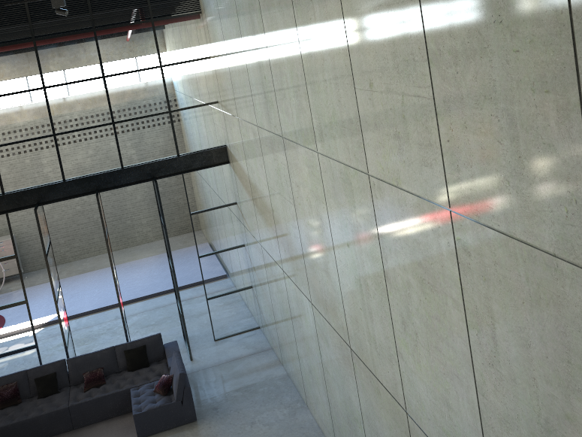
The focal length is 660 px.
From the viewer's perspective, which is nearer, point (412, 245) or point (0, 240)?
point (412, 245)

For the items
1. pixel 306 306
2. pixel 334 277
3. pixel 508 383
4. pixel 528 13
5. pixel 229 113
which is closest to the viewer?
pixel 528 13

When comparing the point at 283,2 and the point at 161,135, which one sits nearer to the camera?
the point at 283,2

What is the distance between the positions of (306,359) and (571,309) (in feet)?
23.0

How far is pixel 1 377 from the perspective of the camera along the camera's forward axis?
39.1 feet

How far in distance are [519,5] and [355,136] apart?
2793 mm

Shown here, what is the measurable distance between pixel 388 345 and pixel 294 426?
4663 millimetres

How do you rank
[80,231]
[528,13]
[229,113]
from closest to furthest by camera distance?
1. [528,13]
2. [229,113]
3. [80,231]

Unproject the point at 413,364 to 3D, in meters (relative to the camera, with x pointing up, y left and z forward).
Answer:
(-1.24, -1.06, 6.03)

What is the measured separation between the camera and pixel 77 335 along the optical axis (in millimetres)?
15244

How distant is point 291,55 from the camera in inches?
285

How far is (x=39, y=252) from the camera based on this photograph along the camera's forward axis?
66.1ft

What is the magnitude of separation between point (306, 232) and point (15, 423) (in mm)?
6257

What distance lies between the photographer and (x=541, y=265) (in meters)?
3.72

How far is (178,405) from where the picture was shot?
36.4 ft

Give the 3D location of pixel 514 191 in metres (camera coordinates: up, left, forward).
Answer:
(0.16, -1.26, 3.77)

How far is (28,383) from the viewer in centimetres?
1198

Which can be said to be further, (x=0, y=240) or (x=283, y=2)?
(x=0, y=240)

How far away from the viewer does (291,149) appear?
27.0 ft

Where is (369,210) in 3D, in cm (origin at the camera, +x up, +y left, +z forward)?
(7, -71, 611)

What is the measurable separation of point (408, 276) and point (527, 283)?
5.67ft

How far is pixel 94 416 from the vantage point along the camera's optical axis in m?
11.7

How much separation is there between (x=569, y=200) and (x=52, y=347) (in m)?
13.6
